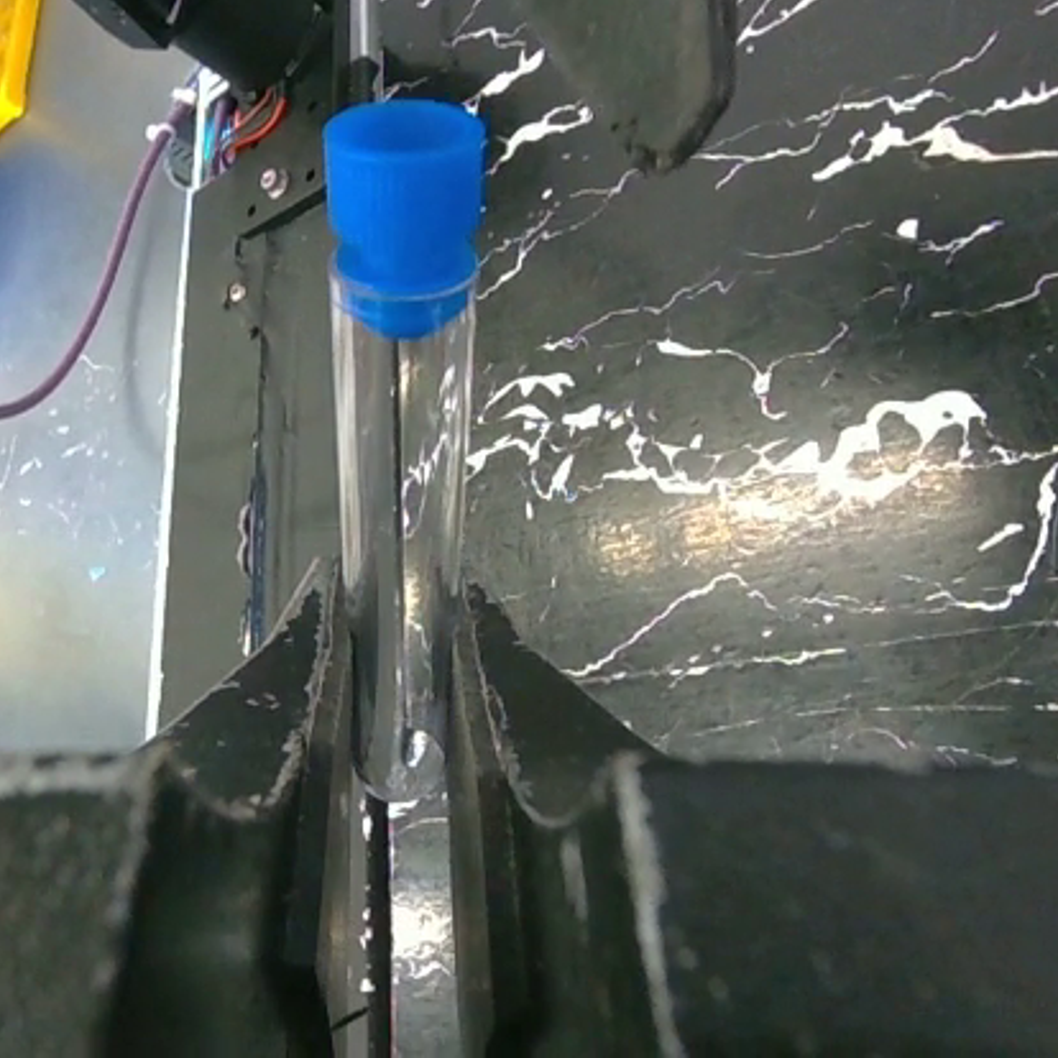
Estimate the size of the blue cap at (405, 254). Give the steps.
Real span ≈ 1.8 cm
Edges: (405, 103), (405, 338)
Span in the image = 338 - 103 = 235 px
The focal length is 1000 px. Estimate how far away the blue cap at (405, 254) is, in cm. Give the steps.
Distance from the camera = focal length · real span / span in the image = 1000 · 1.8 / 235 = 7.7 cm
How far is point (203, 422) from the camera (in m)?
0.467
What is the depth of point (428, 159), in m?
0.074
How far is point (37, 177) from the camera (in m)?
0.677
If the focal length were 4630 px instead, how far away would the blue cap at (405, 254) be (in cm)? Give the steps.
Distance from the camera = focal length · real span / span in the image = 4630 · 1.8 / 235 = 35.5 cm
